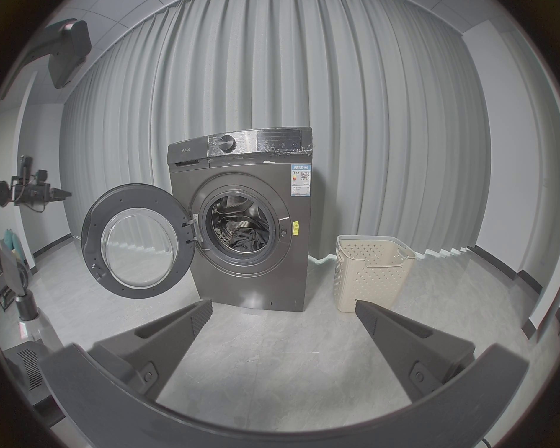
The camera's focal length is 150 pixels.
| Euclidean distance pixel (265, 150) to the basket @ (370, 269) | 0.65 m |
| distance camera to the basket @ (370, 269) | 0.61 m |
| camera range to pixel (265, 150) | 0.49 m |
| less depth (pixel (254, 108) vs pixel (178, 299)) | pixel (178, 299) |
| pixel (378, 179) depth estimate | 0.99 m |
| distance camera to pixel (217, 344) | 0.55 m |
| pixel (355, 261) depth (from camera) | 0.60 m |
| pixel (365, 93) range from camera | 0.78 m |
